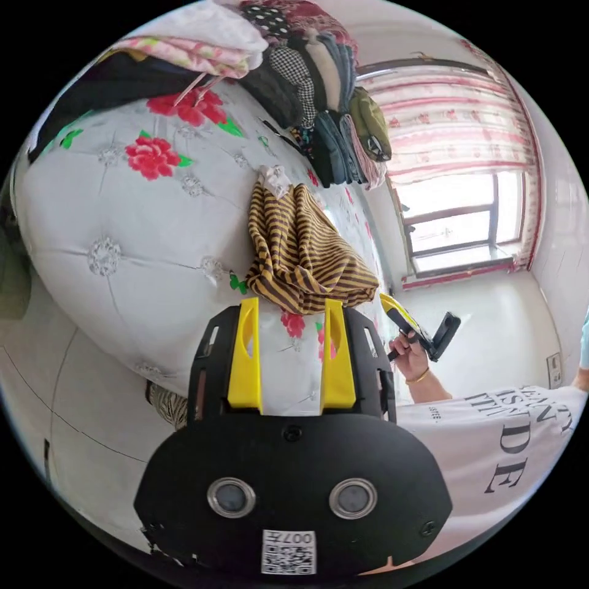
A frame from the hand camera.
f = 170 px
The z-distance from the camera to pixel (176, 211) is 19.5 cm.
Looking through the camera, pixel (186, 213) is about 20.9 cm away.
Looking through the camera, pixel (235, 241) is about 28.7 cm away.
